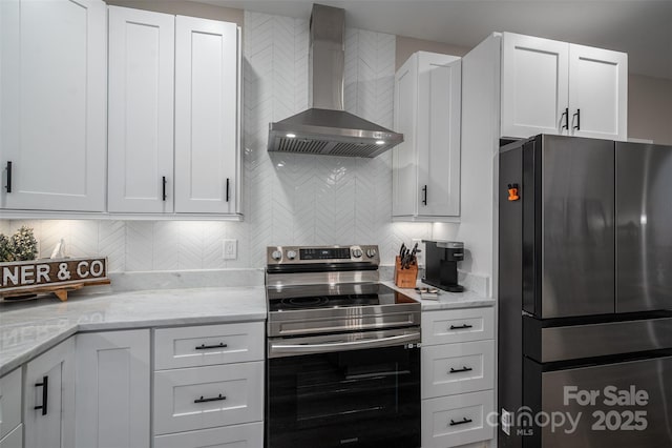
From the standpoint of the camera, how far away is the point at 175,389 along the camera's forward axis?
58.9 inches

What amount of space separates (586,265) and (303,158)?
1.80 m

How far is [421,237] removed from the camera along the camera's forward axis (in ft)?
8.54

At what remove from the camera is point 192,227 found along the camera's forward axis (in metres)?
2.15

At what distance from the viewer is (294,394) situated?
159 centimetres

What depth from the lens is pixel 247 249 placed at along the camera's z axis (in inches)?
89.0

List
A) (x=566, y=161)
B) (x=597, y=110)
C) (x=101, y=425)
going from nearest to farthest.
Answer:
(x=101, y=425) < (x=566, y=161) < (x=597, y=110)

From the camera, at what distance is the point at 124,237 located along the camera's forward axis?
81.2 inches

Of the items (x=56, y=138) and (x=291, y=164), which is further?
(x=291, y=164)

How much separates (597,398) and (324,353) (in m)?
1.45

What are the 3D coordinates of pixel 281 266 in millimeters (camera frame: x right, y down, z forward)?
(-366, 288, 2217)

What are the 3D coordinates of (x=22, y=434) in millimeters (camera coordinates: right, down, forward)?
(-1041, 699, 1087)

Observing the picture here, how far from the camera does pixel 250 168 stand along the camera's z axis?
2262mm

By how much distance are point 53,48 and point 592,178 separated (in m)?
2.73

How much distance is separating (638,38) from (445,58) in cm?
173

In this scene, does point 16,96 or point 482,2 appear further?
point 482,2

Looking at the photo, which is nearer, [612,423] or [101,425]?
[101,425]

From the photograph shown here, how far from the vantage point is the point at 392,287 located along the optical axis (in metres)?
2.24

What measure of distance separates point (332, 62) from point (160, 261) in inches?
68.1

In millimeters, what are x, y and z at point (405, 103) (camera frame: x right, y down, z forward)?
(497, -856, 2330)

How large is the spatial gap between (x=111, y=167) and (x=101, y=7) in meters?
0.82

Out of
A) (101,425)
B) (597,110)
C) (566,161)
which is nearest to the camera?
(101,425)

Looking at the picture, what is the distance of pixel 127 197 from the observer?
1.75 m
